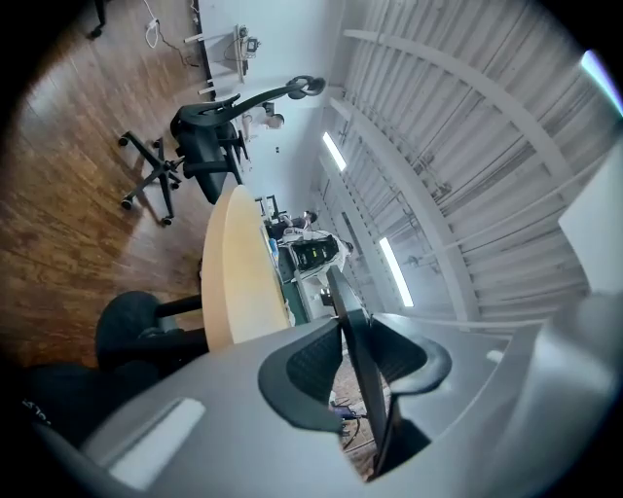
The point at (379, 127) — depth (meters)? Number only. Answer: 2.03
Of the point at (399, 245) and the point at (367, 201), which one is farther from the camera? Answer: point at (367, 201)
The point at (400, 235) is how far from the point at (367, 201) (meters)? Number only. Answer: 1.09
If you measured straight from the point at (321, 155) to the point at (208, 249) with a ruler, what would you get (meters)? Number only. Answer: 4.62
